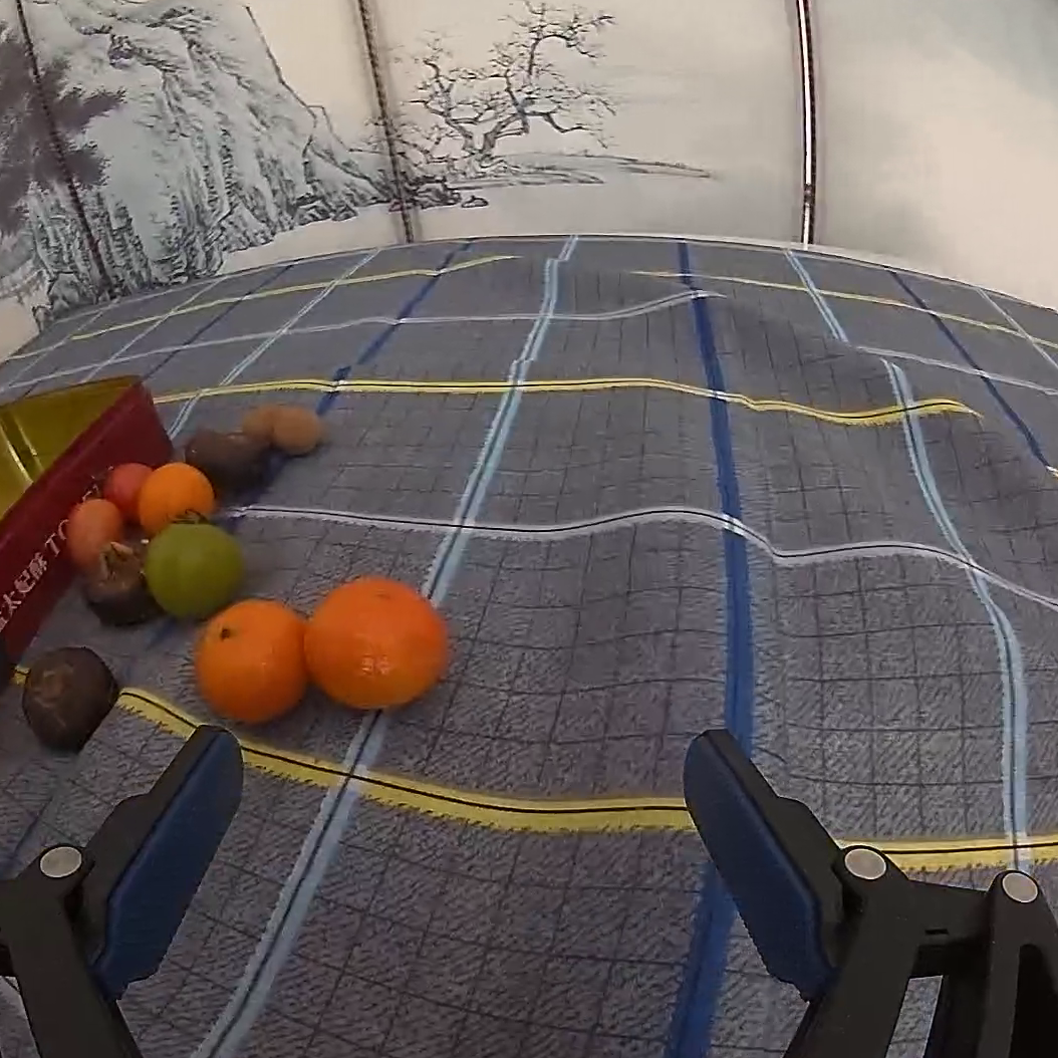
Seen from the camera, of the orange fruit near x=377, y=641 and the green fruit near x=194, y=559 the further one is the green fruit.
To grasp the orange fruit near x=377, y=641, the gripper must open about 39 millimeters.
